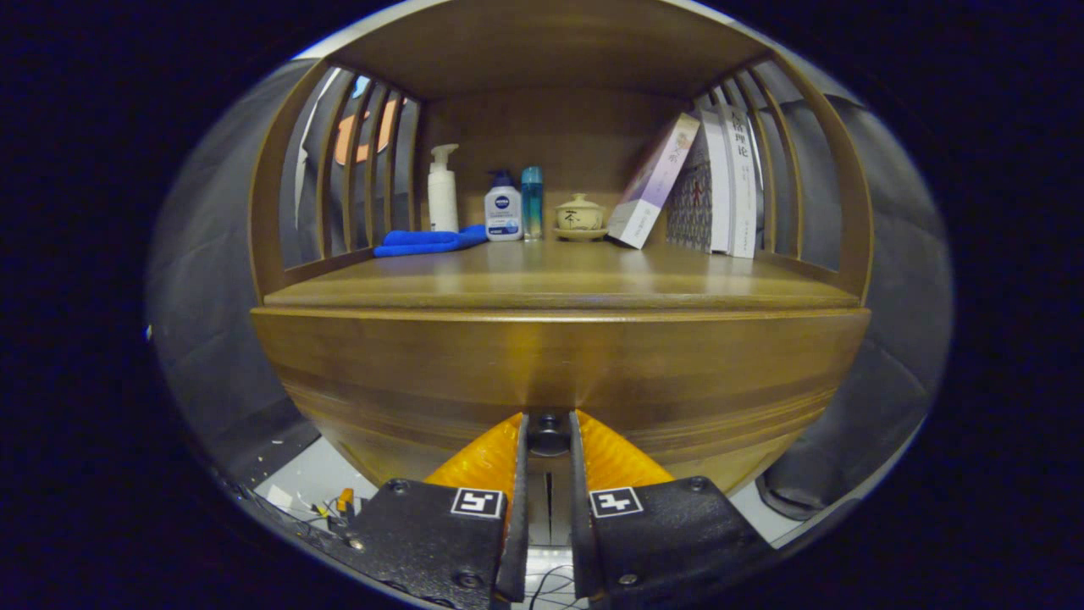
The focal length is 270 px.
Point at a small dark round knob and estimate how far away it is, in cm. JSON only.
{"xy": [548, 432], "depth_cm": 12.3}
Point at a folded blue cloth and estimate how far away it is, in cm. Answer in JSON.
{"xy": [428, 241], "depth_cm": 32.7}
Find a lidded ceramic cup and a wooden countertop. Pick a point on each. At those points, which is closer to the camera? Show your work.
Lidded ceramic cup: pixel (580, 213), depth ≈ 37.1 cm
Wooden countertop: pixel (559, 275), depth ≈ 17.5 cm
Comparison: 17.5 < 37.1
Answer: wooden countertop
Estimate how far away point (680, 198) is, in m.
0.369
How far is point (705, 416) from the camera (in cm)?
14.3
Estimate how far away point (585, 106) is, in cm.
35.7
